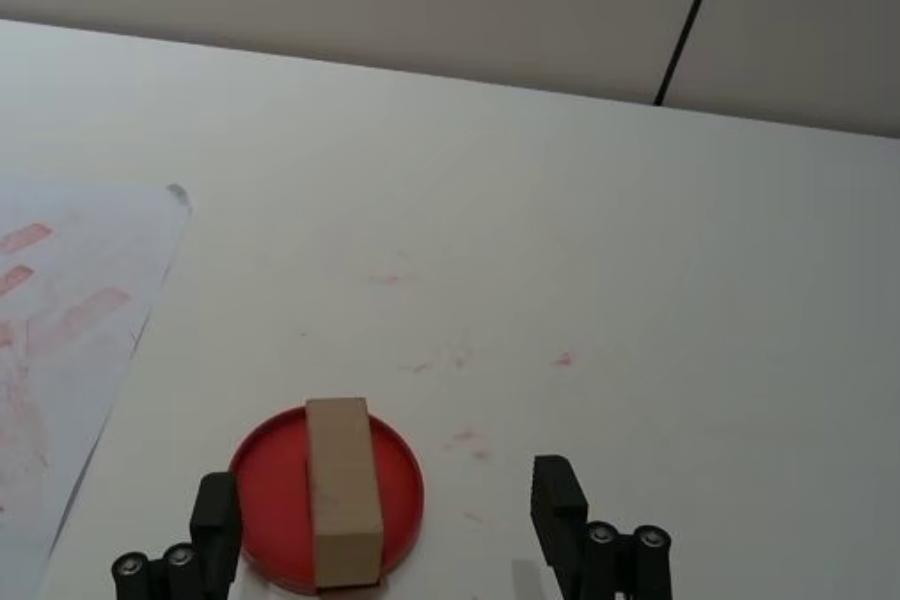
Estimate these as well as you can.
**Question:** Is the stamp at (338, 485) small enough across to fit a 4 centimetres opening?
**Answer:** Yes.

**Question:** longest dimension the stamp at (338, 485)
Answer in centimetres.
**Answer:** 5.6 centimetres.

